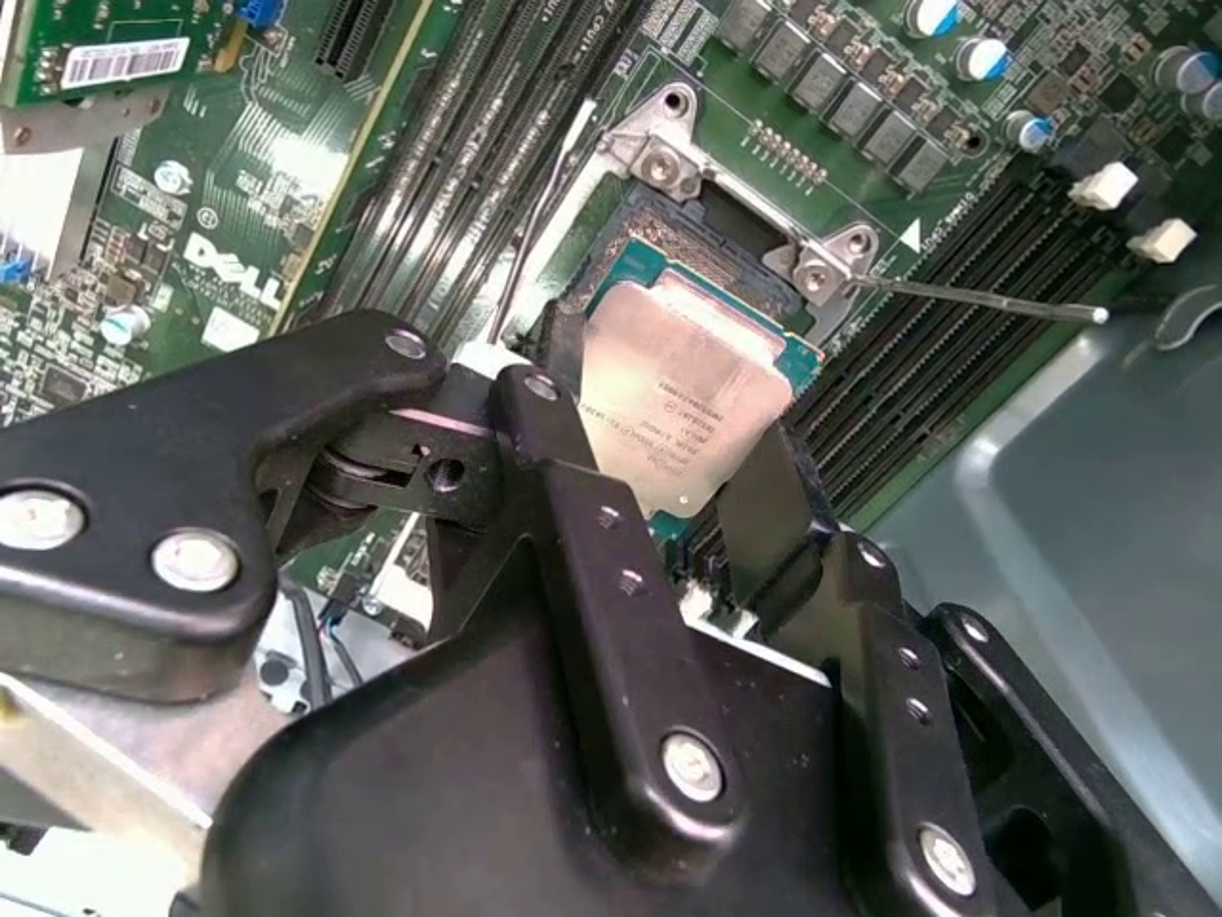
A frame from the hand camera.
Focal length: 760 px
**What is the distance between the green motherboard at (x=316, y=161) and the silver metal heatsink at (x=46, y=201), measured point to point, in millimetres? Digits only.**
66

